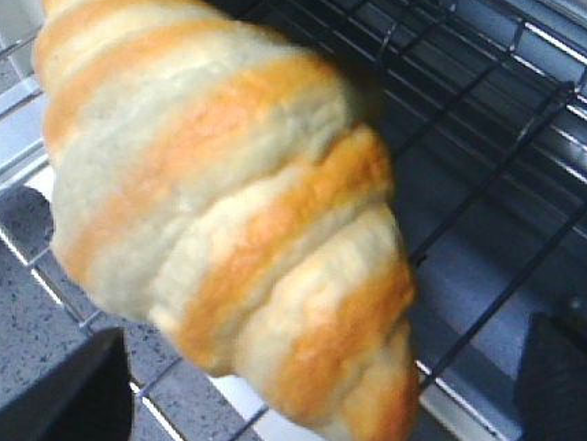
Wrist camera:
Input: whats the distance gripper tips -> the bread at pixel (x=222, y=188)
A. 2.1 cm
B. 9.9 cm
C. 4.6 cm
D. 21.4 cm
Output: C
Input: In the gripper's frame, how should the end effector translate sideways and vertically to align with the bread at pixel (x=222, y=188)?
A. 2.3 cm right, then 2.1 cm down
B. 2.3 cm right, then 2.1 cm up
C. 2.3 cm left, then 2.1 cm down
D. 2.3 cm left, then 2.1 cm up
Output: D
